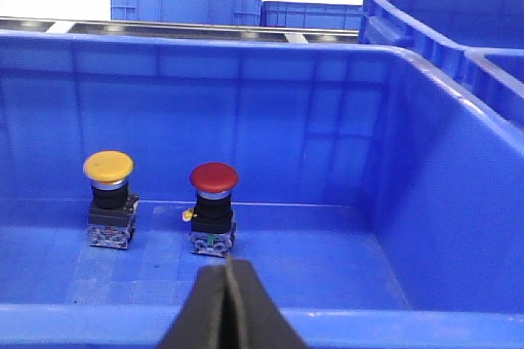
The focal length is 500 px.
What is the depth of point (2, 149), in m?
0.46
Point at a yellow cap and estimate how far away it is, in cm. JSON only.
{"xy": [107, 166], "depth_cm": 39.9}
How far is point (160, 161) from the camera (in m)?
0.47
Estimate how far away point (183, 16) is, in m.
1.48
